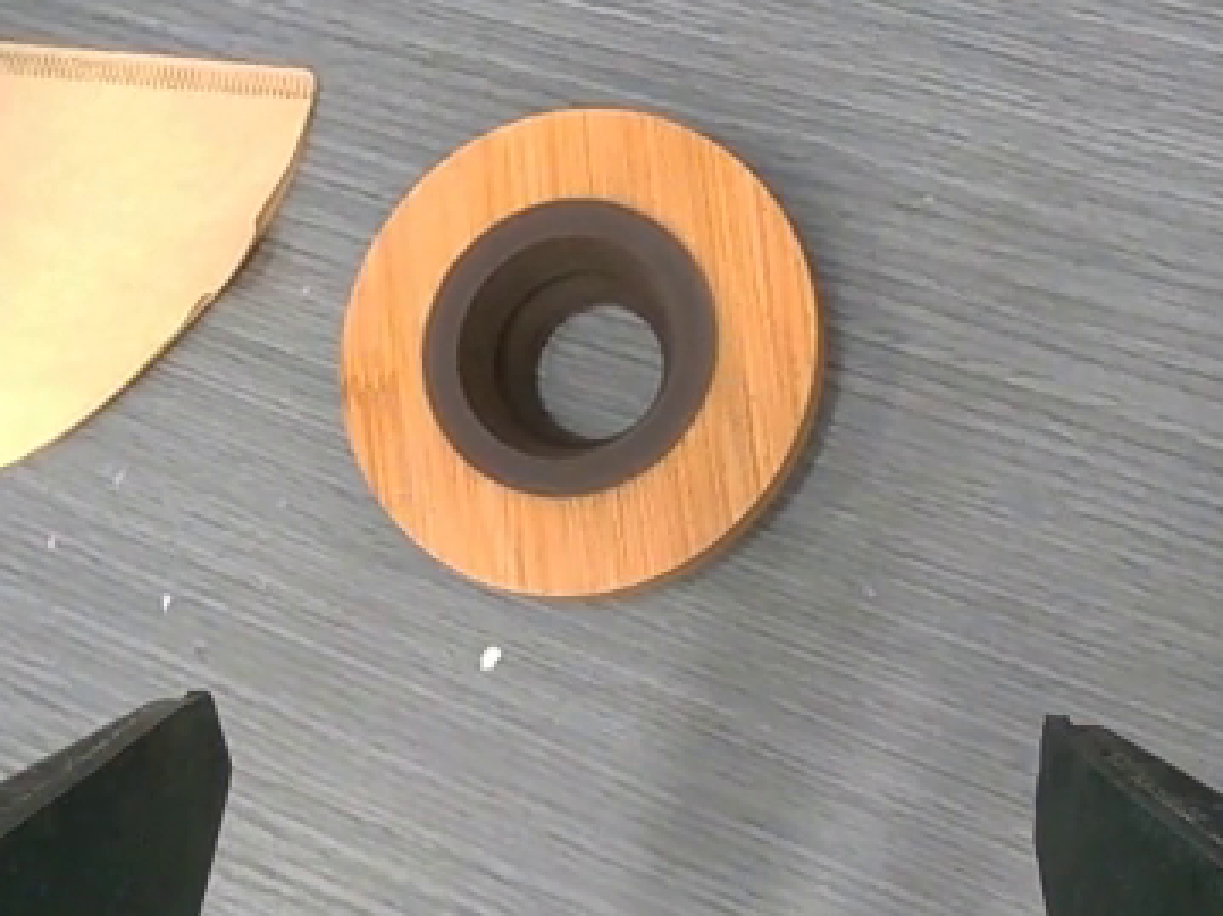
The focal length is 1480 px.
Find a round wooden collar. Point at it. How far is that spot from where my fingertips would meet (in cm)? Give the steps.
Where the fingertips would meet: at (618, 747), depth ≈ 14.9 cm
Round wooden collar: at (584, 209), depth ≈ 29.6 cm
Ahead = object depth - fingertip depth = 29.6 - 14.9 = 14.7 cm
Right of the fingertips ≈ -1.0 cm
Down from the fingertips ≈ -9.1 cm
Distance = √(ahead² + right² + down²) = √(14.7² + (-1.0)² + (-9.1)²) = 17.3 cm
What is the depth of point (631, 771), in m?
0.308
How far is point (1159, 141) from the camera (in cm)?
29.4
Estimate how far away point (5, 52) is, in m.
0.364
